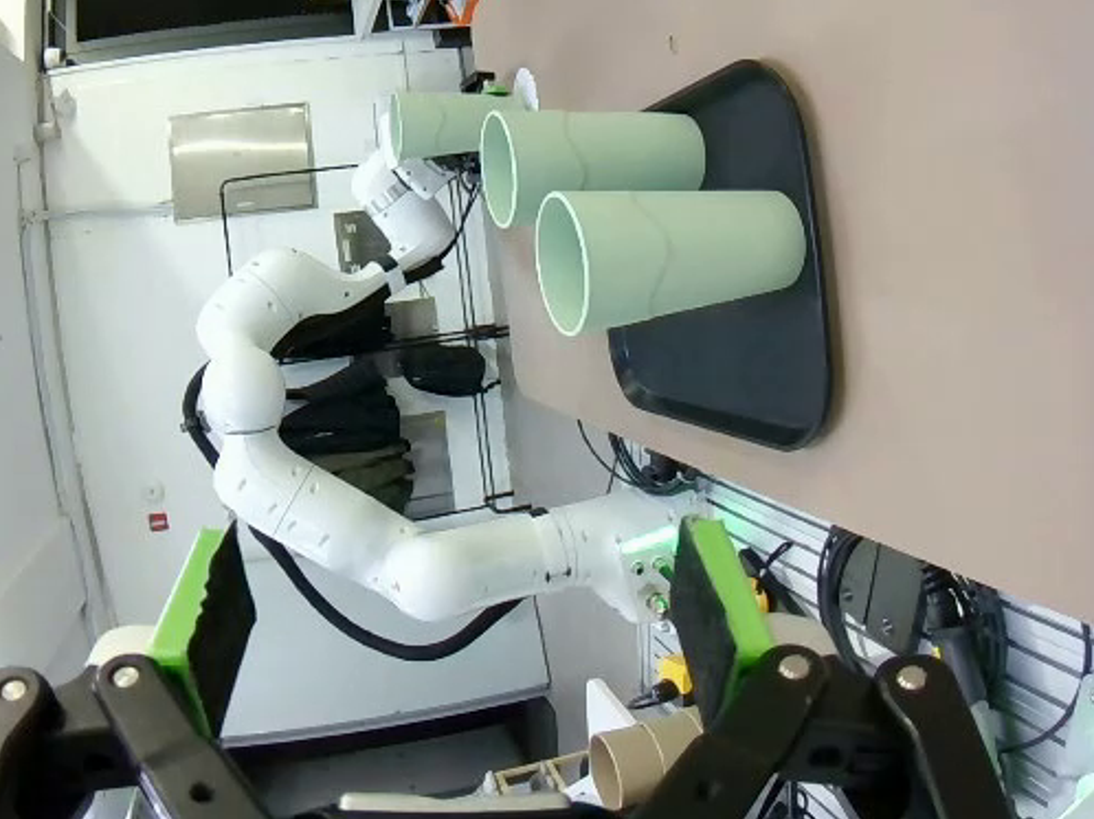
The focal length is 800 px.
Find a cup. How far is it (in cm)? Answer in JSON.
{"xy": [627, 257], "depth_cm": 43.5}
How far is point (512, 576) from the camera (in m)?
0.945
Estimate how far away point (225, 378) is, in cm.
100.3
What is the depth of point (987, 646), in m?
0.461
